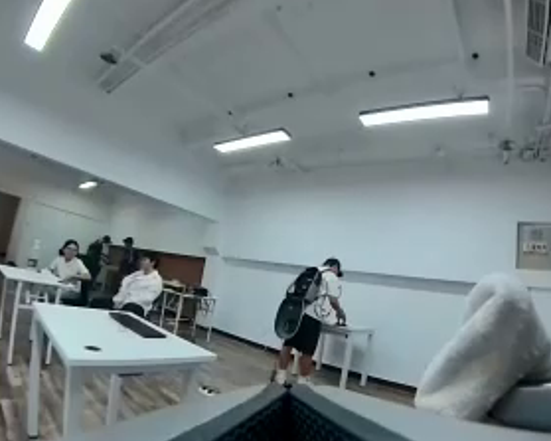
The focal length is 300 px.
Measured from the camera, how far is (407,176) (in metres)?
3.921

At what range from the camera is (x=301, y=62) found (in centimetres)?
307.3

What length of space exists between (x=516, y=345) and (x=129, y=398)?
8.609 ft

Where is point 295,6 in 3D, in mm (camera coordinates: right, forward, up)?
(167, 2415, 1935)

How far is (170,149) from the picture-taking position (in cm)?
486.8

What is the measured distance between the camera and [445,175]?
3.617 m

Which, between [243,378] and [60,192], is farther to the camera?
[60,192]

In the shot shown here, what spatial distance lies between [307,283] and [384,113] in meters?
1.887

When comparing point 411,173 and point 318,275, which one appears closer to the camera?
point 318,275

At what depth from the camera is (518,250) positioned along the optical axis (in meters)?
2.884

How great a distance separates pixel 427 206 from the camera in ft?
12.035

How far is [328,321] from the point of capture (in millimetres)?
3468

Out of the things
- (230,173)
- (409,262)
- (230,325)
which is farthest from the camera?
(230,173)

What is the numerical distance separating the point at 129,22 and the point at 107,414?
3668mm

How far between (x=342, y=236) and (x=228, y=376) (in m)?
2.475

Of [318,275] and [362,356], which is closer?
[318,275]

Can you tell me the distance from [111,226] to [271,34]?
5.411 m

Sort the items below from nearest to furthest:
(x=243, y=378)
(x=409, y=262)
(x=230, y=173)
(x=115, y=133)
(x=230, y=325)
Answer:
(x=243, y=378), (x=409, y=262), (x=115, y=133), (x=230, y=325), (x=230, y=173)

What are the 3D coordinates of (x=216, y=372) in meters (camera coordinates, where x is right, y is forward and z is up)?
(-0.680, 3.086, -1.712)

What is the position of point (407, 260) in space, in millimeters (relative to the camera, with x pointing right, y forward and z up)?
(1718, 3647, -499)

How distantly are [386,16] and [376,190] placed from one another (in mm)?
2363

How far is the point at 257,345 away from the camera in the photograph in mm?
4768

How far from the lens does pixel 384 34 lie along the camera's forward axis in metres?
2.477
